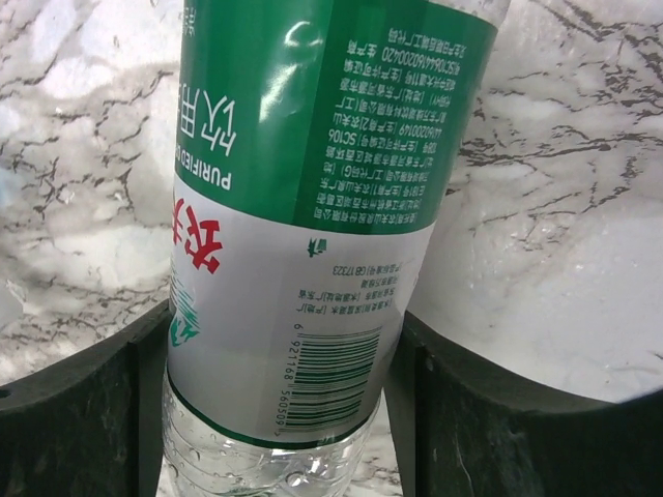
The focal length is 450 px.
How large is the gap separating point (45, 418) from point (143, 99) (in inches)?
4.39

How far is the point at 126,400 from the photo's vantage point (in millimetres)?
93

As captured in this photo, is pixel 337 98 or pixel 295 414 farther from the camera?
pixel 295 414

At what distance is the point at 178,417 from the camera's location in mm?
104

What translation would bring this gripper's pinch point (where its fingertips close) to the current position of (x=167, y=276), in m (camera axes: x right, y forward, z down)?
(-0.044, 0.017, -0.009)

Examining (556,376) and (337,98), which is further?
(556,376)

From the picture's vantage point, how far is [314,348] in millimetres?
88

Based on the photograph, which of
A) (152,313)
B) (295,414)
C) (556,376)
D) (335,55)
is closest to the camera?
(335,55)

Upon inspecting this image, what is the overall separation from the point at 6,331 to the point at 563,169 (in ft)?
0.750

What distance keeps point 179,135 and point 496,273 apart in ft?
0.343

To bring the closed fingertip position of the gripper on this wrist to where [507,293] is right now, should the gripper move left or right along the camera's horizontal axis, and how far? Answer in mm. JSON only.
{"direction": "right", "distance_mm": 73}

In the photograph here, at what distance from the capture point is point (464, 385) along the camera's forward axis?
0.079 meters

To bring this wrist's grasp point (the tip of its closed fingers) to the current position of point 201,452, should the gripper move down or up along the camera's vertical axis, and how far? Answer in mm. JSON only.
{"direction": "down", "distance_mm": 29}

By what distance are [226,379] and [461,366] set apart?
48 millimetres

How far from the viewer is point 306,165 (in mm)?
73

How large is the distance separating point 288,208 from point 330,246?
0.010 m

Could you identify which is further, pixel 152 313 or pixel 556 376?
pixel 556 376

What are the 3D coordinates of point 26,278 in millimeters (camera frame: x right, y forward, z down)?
(-128, 178, 12)

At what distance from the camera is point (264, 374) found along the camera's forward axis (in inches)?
3.53

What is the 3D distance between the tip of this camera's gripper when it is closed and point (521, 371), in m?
0.084

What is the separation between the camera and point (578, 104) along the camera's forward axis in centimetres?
12.4

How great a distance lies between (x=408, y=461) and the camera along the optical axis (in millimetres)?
109

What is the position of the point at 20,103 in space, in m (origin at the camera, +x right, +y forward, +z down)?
(-0.111, 0.151, -0.052)

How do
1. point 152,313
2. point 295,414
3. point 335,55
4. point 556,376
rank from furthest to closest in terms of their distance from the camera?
point 556,376
point 152,313
point 295,414
point 335,55

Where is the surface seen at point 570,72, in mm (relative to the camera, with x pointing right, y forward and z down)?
(62, 122, -46)

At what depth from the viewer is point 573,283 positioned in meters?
0.141

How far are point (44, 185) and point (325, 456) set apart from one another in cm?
14.1
